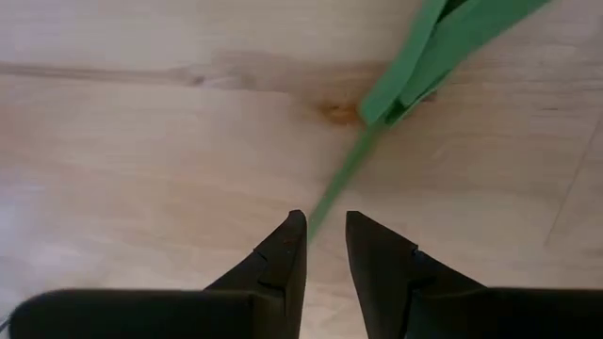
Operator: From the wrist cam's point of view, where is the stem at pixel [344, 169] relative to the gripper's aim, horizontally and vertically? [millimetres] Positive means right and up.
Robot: (6, 15)
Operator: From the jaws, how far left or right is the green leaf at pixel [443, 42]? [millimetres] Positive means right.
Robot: 31
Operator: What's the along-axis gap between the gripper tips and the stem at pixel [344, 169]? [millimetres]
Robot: 18
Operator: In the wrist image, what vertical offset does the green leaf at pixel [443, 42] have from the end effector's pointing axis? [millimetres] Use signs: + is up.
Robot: 61
